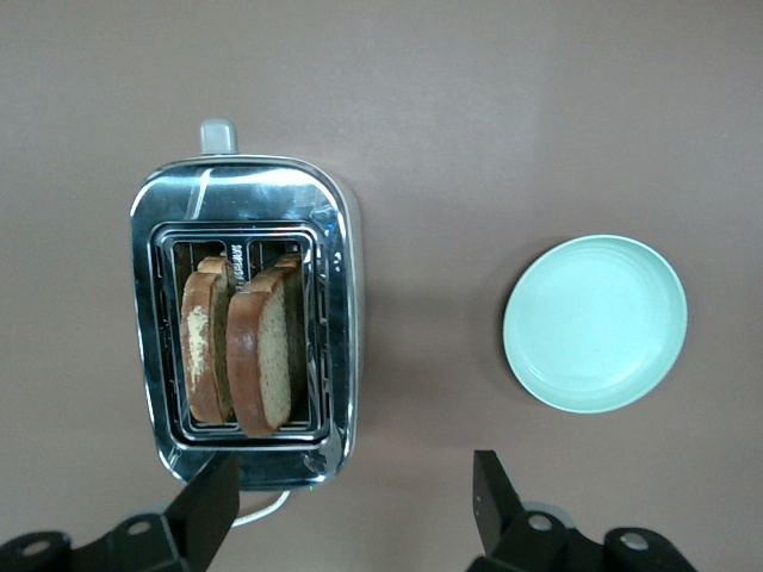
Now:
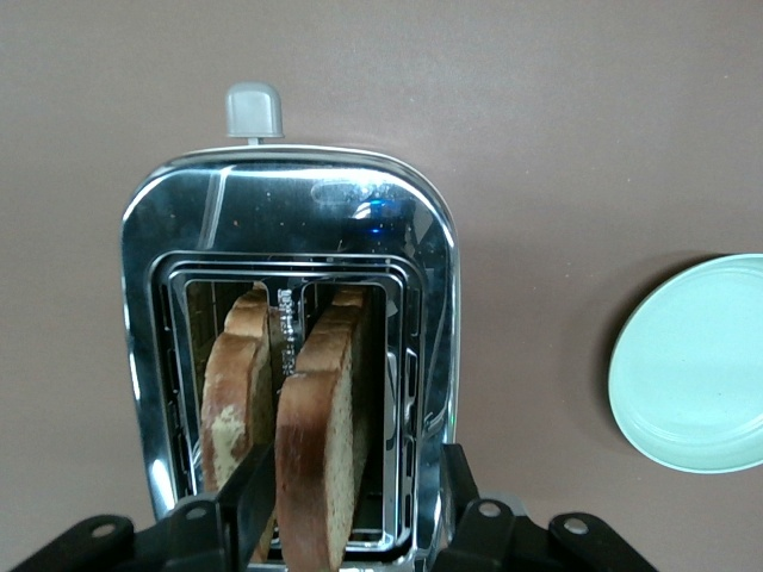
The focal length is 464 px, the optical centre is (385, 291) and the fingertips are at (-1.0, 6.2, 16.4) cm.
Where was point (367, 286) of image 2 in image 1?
[293, 246]
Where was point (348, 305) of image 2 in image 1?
[286, 266]
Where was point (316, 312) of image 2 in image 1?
[260, 265]
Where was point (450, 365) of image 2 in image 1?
[346, 294]
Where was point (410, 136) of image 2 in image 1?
[341, 157]
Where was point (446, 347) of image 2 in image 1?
[342, 281]
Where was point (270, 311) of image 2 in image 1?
[227, 261]
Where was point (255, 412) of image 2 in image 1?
[215, 316]
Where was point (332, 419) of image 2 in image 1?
[265, 319]
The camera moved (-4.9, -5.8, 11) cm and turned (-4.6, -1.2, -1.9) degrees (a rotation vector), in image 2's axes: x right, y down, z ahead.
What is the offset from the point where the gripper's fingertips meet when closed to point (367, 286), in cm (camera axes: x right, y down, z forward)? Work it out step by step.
Same point in image 1: (293, 246)
Lens distortion: small
With the camera's turn undone = (293, 246) rotated by (4.6, 1.2, 1.9) degrees = (304, 205)
Disparity in y = 205 - 286 = -81 px
Pixels from centre = 205 - 291 = -86 px
Depth = (focal length × move down - pixels from centre × move ahead) / disparity = (464 × (-5.8) - (-86) × 11) / (-81) = (-2691.2 - (-946)) / (-81) = -1745.2 / (-81) = 21.5 cm
Right of the camera = (x - centre x) × depth / focal length = (367 - 385) × 21.5 / 464 = -0.8 cm
Down from the camera = (y - centre y) × depth / focal length = (286 - 291) × 21.5 / 464 = -0.2 cm
Offset = (right, down, depth) - fingertips = (-0.8, -0.2, 21.5) - (-1.0, 6.2, 16.4) = (0.2, -6.4, 5.1) cm
Between the fingers? no
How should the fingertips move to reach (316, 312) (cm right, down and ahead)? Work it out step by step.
Same point in image 1: (260, 265)
Lens distortion: small
With the camera's turn undone = (260, 265) rotated by (4.6, 1.2, 1.9) degrees = (271, 224)
Disparity in y = 224 - 312 = -88 px
Pixels from centre = 224 - 291 = -67 px
Depth = (focal length × move down - pixels from centre × move ahead) / disparity = (464 × (-5.8) - (-67) × 11) / (-88) = (-2691.2 - (-737)) / (-88) = -1954.2 / (-88) = 22.2 cm
Right of the camera = (x - centre x) × depth / focal length = (316 - 385) × 22.2 / 464 = -3.3 cm
Down from the camera = (y - centre y) × depth / focal length = (312 - 291) × 22.2 / 464 = 1.0 cm
Offset = (right, down, depth) - fingertips = (-3.3, 1.0, 22.2) - (-1.0, 6.2, 16.4) = (-2.3, -5.2, 5.8) cm
Between the fingers? no
